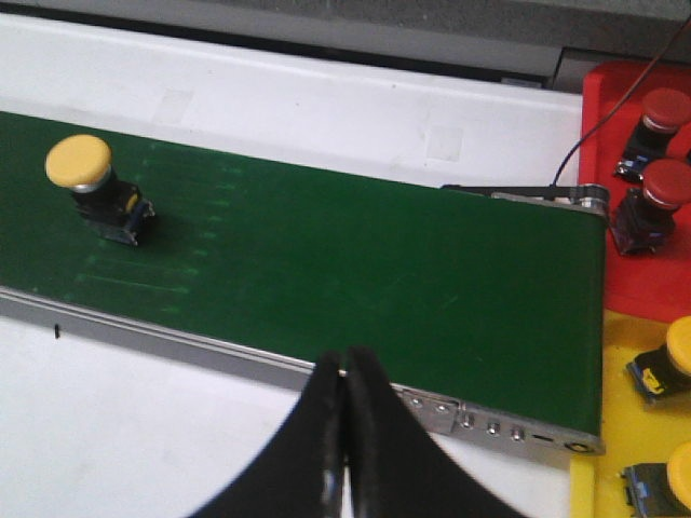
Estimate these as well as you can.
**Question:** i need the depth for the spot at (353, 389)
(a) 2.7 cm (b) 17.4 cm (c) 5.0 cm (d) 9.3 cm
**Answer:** d

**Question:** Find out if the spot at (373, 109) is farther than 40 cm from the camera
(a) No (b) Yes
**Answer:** b

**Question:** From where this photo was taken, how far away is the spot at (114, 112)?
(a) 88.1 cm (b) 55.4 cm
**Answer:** b

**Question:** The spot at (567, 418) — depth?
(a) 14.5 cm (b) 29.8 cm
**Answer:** b

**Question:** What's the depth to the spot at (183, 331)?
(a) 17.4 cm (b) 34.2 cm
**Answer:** b

